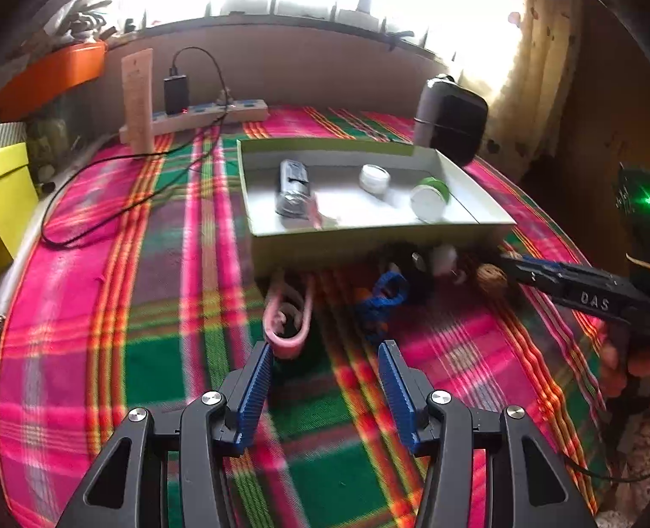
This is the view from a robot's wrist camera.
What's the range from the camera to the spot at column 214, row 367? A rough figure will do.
12 cm

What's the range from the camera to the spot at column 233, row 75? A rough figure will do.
42 cm

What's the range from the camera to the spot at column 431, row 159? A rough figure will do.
30 cm

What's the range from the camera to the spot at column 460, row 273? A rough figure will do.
18 cm

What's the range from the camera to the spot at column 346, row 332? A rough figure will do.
14 cm

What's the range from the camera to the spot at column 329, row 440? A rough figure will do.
10 cm

